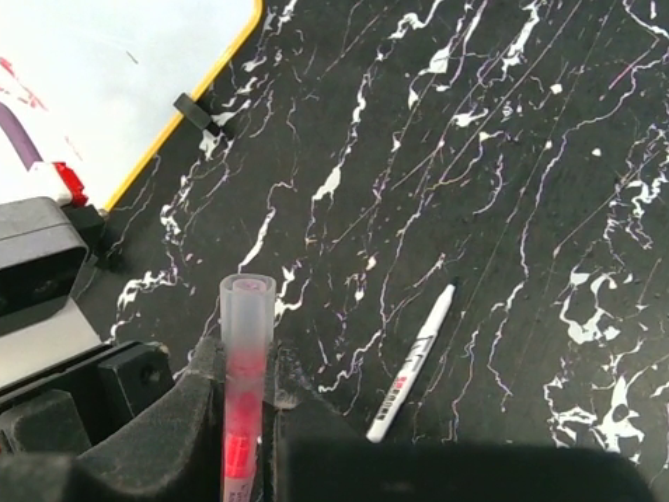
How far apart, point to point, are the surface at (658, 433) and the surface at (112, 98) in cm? approximately 42.3 centimeters
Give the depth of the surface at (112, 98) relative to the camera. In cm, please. approximately 46.5 centimeters
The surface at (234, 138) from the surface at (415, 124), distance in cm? approximately 14.9 centimeters
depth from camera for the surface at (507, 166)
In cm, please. approximately 38.2 centimeters
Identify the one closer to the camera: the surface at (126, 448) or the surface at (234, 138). the surface at (126, 448)
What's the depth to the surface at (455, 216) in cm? approximately 38.7 centimeters
